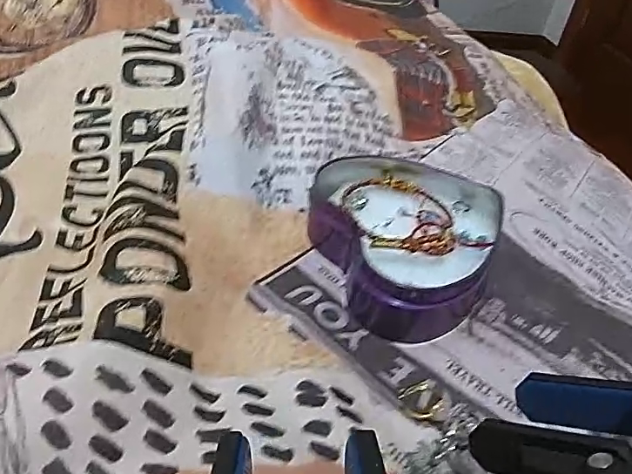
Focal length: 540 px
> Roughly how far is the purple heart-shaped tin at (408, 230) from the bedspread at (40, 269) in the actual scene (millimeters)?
The real-world distance between the purple heart-shaped tin at (408, 230) and the bedspread at (40, 269) is approximately 172 mm.
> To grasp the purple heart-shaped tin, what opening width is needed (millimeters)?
From the image, the width of the purple heart-shaped tin is estimated at 89 mm.
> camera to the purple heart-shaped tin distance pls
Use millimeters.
Measured from the camera, the purple heart-shaped tin is 257 mm away.
